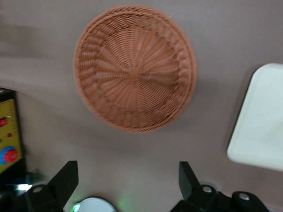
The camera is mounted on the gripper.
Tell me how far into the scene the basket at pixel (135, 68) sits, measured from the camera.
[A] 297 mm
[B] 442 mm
[B] 442 mm

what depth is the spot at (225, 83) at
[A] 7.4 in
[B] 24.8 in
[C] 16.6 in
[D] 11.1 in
[C] 16.6 in

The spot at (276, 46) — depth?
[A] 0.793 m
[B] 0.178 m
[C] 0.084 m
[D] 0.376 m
[D] 0.376 m

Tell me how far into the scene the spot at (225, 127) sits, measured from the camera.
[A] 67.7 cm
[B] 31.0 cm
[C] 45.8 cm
[C] 45.8 cm

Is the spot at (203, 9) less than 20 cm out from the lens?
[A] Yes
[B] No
[B] No

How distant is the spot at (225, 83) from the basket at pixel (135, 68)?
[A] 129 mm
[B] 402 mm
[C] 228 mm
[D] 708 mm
[C] 228 mm

